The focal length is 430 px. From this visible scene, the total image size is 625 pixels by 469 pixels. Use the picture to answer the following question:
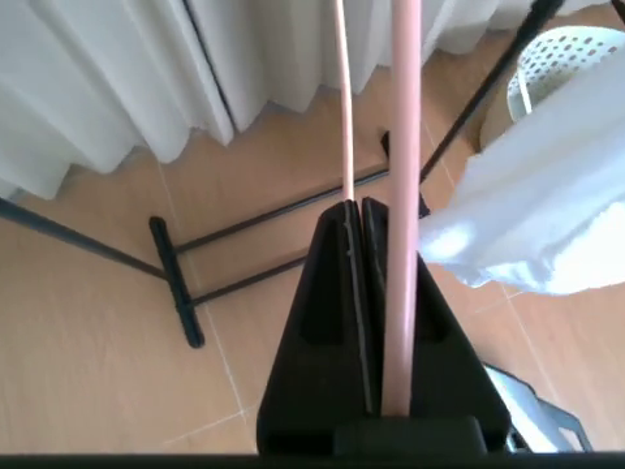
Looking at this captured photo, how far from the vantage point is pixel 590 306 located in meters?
1.225

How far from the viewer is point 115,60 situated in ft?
2.819

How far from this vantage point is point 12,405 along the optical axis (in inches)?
45.33

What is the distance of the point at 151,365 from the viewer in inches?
46.34

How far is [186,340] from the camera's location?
119.3 centimetres

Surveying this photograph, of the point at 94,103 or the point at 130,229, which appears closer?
the point at 94,103

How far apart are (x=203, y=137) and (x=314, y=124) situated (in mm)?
346

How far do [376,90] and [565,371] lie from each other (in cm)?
101.7

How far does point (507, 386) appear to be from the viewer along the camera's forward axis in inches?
37.06

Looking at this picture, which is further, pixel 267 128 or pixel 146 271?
pixel 267 128

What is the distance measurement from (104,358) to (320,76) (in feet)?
3.366

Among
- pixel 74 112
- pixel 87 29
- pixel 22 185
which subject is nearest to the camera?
pixel 87 29

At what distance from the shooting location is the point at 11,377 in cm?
116.8

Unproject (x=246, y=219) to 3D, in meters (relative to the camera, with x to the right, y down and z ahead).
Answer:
(-0.195, -0.045, 1.271)

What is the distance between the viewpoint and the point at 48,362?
1177mm

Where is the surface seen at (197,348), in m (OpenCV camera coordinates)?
(-0.316, 0.312, 1.174)

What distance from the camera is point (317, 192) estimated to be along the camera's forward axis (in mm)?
1291

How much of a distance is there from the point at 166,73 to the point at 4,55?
0.312 m

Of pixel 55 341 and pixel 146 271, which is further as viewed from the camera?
pixel 55 341

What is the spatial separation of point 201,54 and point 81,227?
0.673m

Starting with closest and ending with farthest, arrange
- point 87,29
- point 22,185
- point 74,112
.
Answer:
point 87,29 → point 74,112 → point 22,185

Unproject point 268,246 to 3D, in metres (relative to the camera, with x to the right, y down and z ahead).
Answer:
(-0.128, 0.036, 1.257)

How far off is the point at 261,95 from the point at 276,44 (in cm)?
22.7
